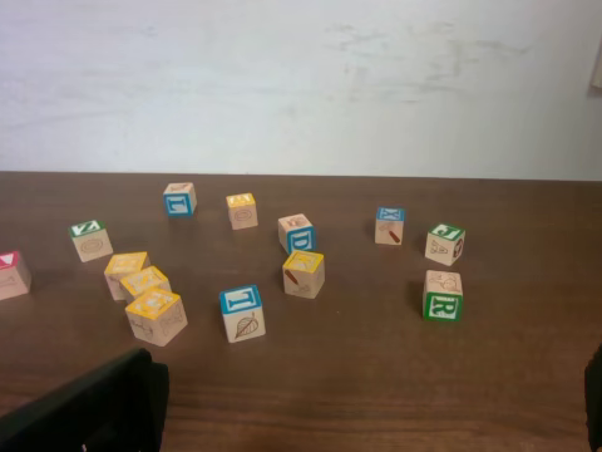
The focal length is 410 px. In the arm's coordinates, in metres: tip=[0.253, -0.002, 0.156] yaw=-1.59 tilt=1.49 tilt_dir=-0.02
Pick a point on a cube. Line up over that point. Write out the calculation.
Cube: at (3, 278)
Spot straight below the gripper: below the picture
Offset right in the picture: about -0.315 m
Offset up in the picture: about 0.225 m
Picture right, in the arm's axes = (cos(yaw), sin(yaw)) = (cos(-1.59), sin(-1.59)) = (-0.019, -1.000)
Picture up, in the arm's axes = (-sin(yaw), cos(yaw)) = (1.000, -0.019)
Move = offset right * picture right + offset up * picture up = -0.315 * (-0.019, -1.000) + 0.225 * (1.000, -0.019) = (0.231, 0.311) m
Target = tip + move = (0.253, -0.002) + (0.231, 0.311) = (0.484, 0.309) m
Distance to move = sqrt(0.231^2 + 0.311^2) = 0.387 m
Lined up before moving (within 0.02 m)? 0.387 >= 0.02, so no
